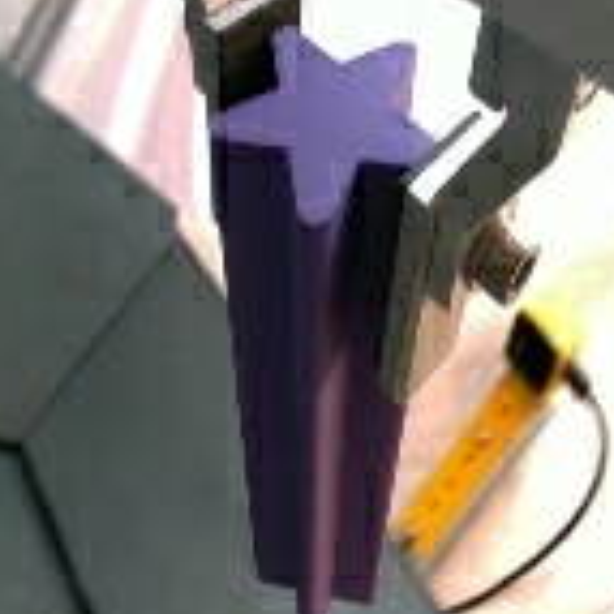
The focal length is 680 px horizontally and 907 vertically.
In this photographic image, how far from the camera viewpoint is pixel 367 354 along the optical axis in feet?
0.435

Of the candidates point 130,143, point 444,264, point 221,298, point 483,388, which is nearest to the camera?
point 444,264

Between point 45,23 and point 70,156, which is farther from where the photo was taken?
point 45,23

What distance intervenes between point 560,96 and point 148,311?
20.47 inches

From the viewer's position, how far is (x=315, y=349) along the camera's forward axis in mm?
120

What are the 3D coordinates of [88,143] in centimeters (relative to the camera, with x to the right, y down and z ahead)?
(-18.2, -10.0, 56.4)

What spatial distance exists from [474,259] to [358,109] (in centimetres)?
3.5

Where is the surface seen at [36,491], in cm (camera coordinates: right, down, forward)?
(-19.9, 10.2, 47.9)

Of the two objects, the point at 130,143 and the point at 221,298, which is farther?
the point at 130,143

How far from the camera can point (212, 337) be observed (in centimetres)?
57.7

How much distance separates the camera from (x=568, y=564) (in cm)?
50.8

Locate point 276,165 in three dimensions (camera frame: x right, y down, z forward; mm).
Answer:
(-5, -19, 122)

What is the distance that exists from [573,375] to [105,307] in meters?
0.373

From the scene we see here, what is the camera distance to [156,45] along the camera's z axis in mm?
926

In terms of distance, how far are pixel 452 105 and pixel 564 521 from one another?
297mm

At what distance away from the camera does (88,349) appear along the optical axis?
551 millimetres

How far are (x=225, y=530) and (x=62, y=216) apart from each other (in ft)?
0.753

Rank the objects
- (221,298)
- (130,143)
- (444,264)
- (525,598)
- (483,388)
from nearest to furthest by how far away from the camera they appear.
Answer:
1. (444,264)
2. (525,598)
3. (483,388)
4. (221,298)
5. (130,143)

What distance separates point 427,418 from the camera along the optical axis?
0.580 m

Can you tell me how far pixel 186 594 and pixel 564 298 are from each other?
345 millimetres

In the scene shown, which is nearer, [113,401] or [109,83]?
[113,401]

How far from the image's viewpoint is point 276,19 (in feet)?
0.463

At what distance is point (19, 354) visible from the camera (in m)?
0.493
